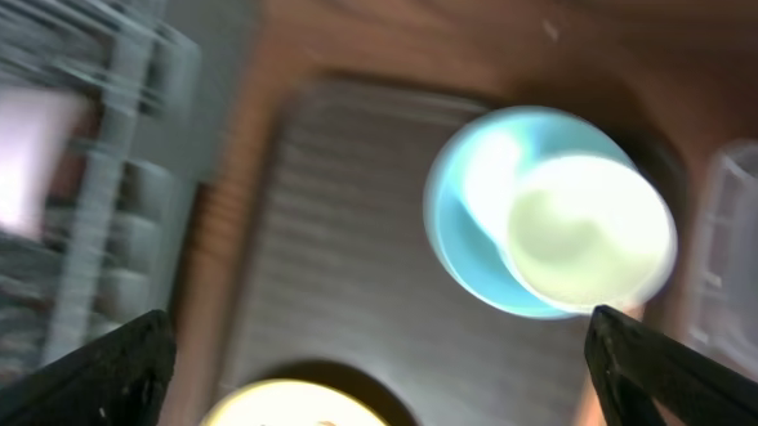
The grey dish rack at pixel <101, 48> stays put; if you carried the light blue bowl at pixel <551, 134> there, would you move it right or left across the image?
left
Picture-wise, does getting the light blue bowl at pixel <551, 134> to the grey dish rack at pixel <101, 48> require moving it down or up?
up
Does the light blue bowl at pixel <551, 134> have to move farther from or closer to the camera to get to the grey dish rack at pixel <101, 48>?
farther
